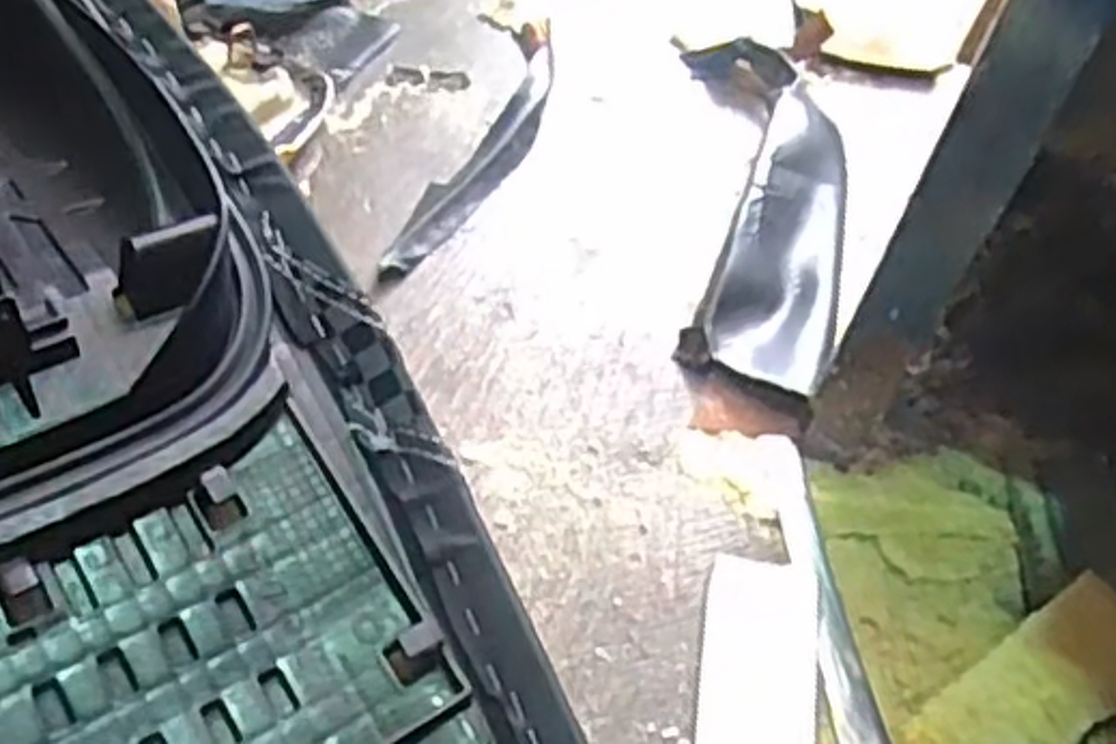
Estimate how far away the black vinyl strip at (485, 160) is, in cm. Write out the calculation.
Opposite edges: (546, 20), (389, 286)
Physical size ≈ 29.1 cm
Apparent size = sqrt((546 - 389)^2 + (286 - 20)^2) = 309 px
Focal length ≈ 1200 px
Depth = focal length * physical size / apparent size = 1200 * 29.1 / 309 = 113.0 cm
